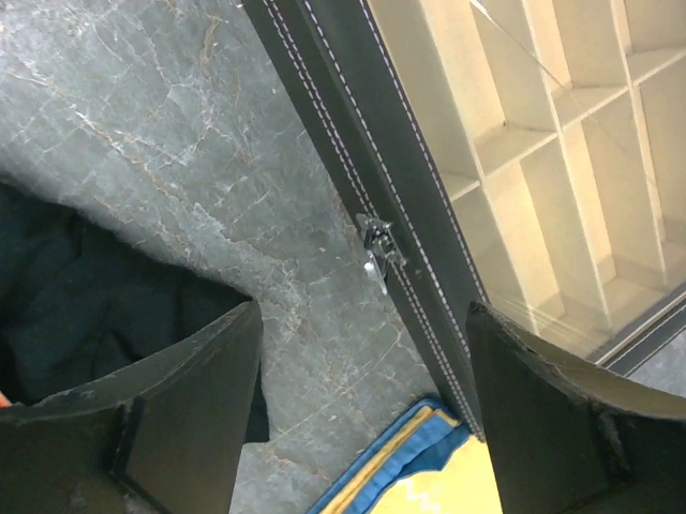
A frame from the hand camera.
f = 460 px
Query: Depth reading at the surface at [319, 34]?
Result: 17.9 cm
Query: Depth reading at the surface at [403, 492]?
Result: 33.6 cm
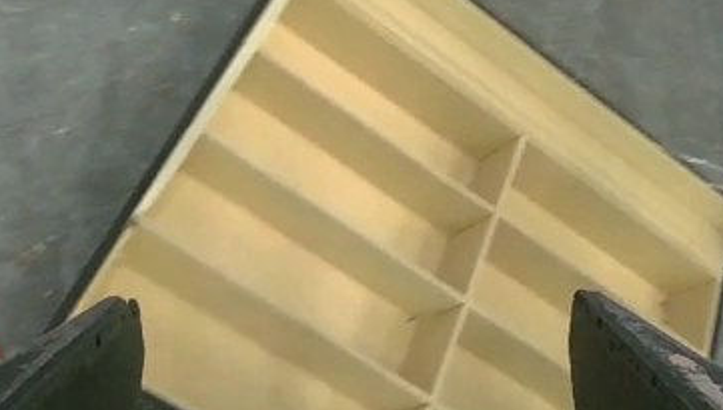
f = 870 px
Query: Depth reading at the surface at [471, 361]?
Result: 49.1 cm
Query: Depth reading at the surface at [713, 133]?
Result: 66.8 cm
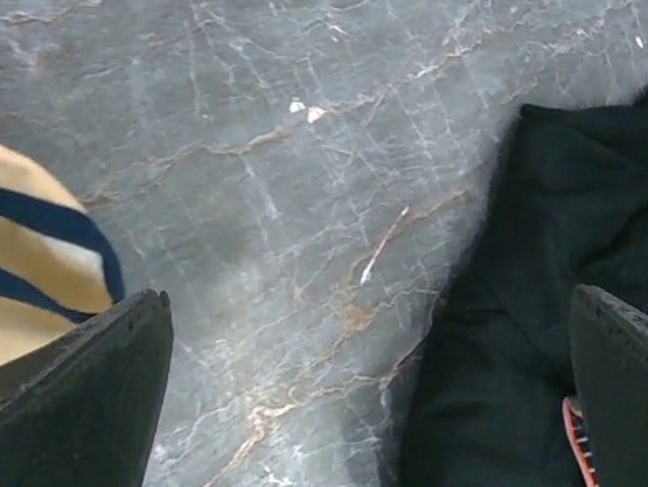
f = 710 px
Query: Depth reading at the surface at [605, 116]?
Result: 26.7 cm
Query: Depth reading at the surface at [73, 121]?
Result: 21.5 cm
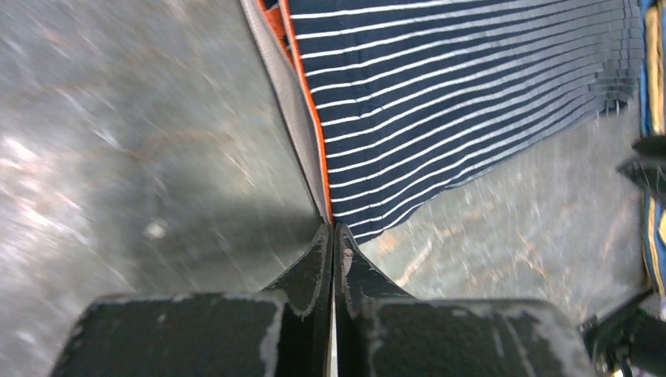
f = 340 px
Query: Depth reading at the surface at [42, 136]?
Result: 9.5 cm
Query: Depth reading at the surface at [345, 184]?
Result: 15.1 cm
